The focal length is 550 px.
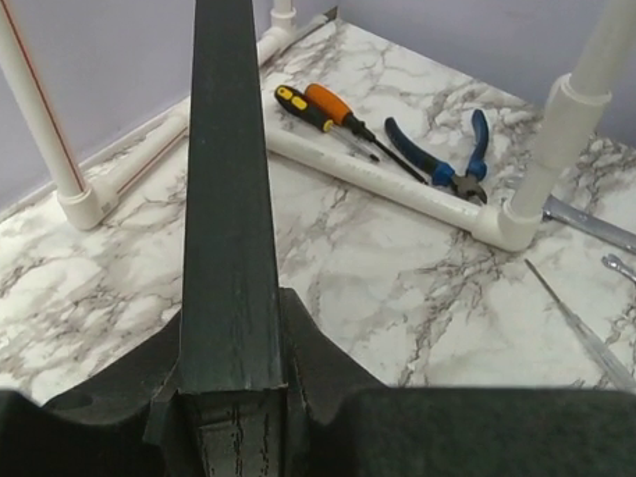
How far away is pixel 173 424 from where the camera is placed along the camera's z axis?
0.235 feet

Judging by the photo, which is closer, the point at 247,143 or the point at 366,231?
the point at 247,143

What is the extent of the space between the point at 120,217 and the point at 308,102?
249mm

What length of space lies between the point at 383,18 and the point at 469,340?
50.6 cm

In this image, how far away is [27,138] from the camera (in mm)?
531

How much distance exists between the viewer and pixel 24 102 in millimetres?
399

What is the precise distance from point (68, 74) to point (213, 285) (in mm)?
525

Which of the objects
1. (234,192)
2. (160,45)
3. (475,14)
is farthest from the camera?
(475,14)

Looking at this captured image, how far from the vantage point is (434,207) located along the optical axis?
0.526 m

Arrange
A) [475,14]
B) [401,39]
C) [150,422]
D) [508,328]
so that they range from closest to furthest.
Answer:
[150,422] < [508,328] < [475,14] < [401,39]

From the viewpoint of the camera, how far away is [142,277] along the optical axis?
49.0 cm

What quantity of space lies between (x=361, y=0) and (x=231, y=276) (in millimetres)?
777

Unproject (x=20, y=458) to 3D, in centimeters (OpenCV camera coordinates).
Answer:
(-2.0, 1.5, 3.5)

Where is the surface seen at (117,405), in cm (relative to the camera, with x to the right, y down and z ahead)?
(-2.7, 2.2, 7.0)

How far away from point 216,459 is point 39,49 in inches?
20.16

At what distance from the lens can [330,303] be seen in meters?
0.479

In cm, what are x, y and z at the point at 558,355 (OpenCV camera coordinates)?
(19.3, 9.4, 45.5)

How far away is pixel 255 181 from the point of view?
105 millimetres

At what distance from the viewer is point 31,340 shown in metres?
0.445

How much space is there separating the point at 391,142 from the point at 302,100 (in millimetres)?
112

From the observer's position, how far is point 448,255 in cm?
51.6

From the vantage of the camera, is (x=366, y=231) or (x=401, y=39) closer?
(x=366, y=231)

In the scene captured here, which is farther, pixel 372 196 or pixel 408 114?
pixel 408 114
